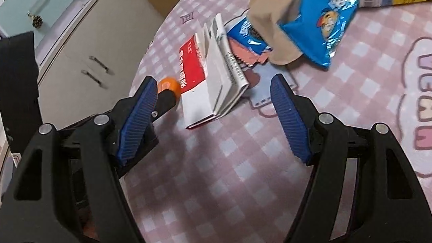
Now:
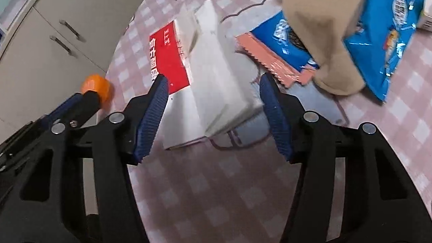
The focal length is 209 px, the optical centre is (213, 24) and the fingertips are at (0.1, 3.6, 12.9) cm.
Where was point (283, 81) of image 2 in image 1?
[247, 62]
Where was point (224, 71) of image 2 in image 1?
[221, 64]
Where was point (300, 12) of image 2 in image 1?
[254, 14]
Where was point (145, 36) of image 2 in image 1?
[161, 52]
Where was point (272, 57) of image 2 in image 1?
[240, 48]
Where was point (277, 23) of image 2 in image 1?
[242, 24]
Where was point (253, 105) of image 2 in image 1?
[238, 84]
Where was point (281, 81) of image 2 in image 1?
[246, 63]
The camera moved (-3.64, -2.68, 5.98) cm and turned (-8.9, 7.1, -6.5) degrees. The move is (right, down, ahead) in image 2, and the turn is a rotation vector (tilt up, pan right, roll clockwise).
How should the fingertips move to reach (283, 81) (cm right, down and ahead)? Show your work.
Match in image 1: (247, 62)
Lens distortion: small
Corrected for the turn = (247, 62) rotated by (8.9, -7.1, 6.5) degrees = (218, 31)
Parallax in x = 218 − 283 = -65 px
Pixels from centre = 218 − 213 = 5 px
Depth = (focal length × move right − pixels from centre × move ahead) ÷ parallax = (209 × (-3.64) − 5 × 5.98) ÷ (-65) = (-760.76 − 29.9) ÷ (-65) = -790.66 ÷ (-65) = 12.2 cm
Right of the camera ≈ 4.3 cm
Down from the camera ≈ 3.5 cm
From the fingertips = (right, down, depth) − fingertips = (4.3, 3.5, 12.2) − (0.1, 3.6, 12.9) = (4.2, -0.1, -0.7) cm
If I closed now, would that point be between the fingertips? maybe
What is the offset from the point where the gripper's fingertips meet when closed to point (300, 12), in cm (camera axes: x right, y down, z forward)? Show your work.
Match in image 1: (254, 14)
Lens distortion: small
Corrected for the turn = (254, 14) rotated by (8.9, -7.1, 6.5) degrees = (231, -15)
Parallax in x = 231 − 300 = -69 px
Pixels from centre = 231 − 213 = 18 px
Depth = (focal length × move right − pixels from centre × move ahead) ÷ parallax = (209 × (-3.64) − 18 × 5.98) ÷ (-69) = (-760.76 − 107.64) ÷ (-69) = -868.4 ÷ (-69) = 12.6 cm
Right of the camera ≈ 5.6 cm
Down from the camera ≈ -0.8 cm
From the fingertips = (right, down, depth) − fingertips = (5.6, -0.8, 12.6) − (0.1, 3.6, 12.9) = (5.5, -4.4, -0.3) cm
If I closed now, would that point be between the fingertips? no
